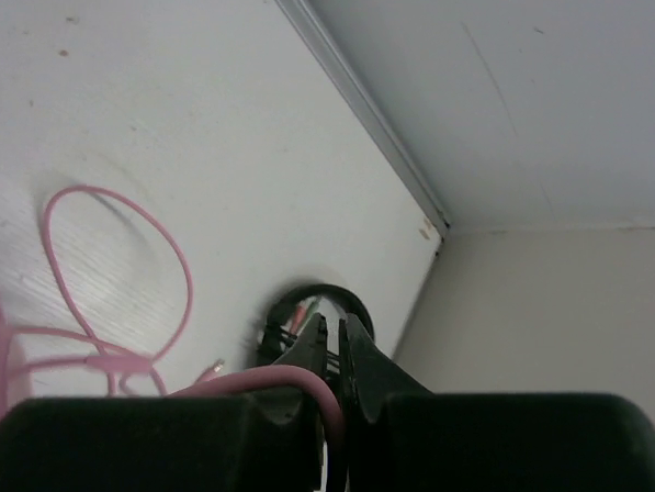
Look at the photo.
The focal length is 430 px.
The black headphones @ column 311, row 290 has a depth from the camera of 49.4 centimetres.
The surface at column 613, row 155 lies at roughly 52.9 centimetres from the camera.
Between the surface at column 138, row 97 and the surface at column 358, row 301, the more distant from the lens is the surface at column 358, row 301.
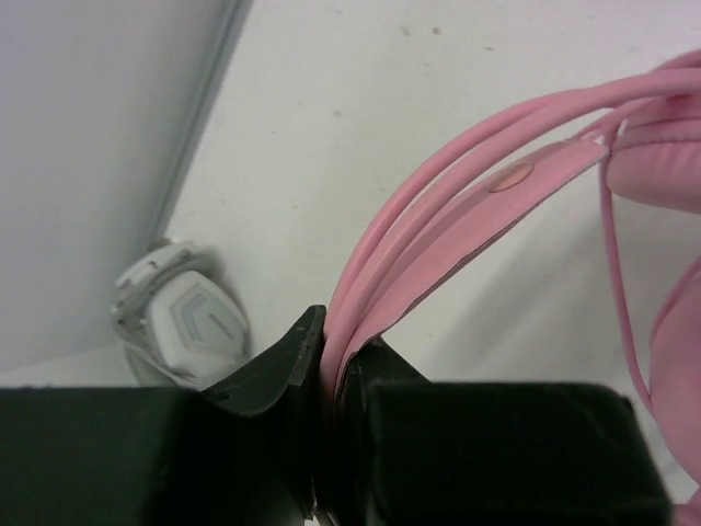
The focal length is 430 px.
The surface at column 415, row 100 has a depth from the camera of 34.5 centimetres.
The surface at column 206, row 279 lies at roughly 45.0 centimetres from the camera.
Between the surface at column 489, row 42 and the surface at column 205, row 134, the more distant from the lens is the surface at column 205, row 134.
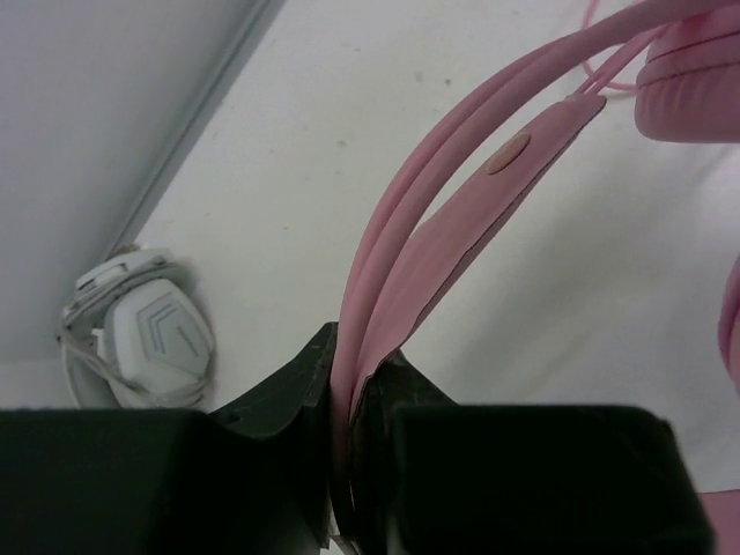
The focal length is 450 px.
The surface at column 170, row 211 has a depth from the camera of 52.2 centimetres.
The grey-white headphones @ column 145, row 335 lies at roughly 40.6 centimetres from the camera.
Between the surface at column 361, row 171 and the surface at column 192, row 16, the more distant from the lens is the surface at column 192, row 16.
